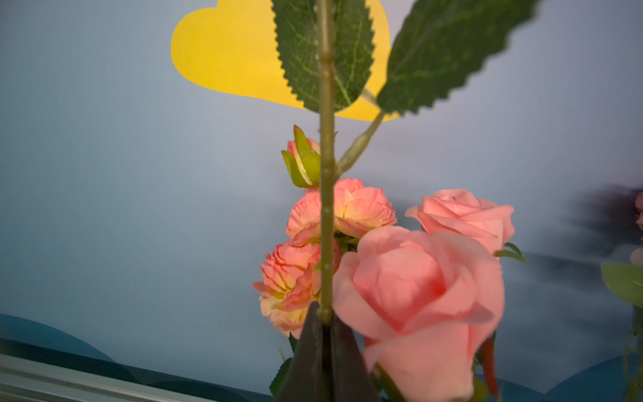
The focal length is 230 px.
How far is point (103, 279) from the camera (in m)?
0.33
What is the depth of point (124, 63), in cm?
24.6
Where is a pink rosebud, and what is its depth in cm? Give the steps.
Pixel: (452, 211)
Edges: (422, 204), (514, 232)
Apparent size = √((514 - 422)² + (232 - 204)²) = 96 px
Physical size ≈ 5.4 cm
Distance from the camera = focal length × physical size / apparent size = 230 × 5.4 / 96 = 12.9 cm
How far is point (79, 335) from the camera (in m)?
0.36
